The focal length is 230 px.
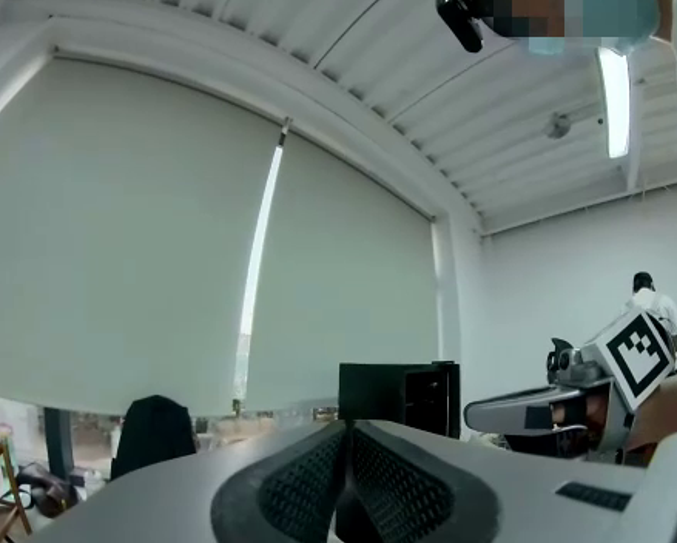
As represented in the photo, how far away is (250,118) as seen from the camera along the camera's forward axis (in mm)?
1338

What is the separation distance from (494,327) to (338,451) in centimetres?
313.9

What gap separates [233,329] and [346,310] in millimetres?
667

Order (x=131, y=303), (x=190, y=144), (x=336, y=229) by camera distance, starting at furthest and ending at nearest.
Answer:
1. (x=336, y=229)
2. (x=190, y=144)
3. (x=131, y=303)

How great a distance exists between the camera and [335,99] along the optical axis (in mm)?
1496

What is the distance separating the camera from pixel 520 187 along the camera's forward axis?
2.160 meters

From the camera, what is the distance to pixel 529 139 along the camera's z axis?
1580 mm

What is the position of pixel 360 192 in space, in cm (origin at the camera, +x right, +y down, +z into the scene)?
(16.5, -62.4, 179.8)

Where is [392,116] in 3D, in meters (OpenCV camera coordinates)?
(0.420, -1.261, 1.714)

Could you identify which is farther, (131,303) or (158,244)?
(158,244)

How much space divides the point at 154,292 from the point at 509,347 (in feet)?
10.655

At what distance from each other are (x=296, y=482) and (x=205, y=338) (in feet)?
3.477

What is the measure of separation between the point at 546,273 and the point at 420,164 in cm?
196.1

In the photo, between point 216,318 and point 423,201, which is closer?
point 216,318

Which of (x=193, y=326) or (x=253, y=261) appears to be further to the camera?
(x=253, y=261)

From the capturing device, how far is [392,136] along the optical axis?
5.967 feet

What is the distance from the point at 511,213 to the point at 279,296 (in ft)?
9.830

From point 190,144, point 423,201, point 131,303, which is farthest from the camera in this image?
point 423,201

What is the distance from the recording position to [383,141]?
69.41 inches

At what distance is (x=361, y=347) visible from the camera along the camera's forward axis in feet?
4.587

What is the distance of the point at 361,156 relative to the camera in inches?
69.70

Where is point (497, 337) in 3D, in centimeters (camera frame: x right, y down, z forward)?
(194.6, 75.3, 241.7)

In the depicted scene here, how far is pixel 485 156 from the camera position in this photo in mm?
1912
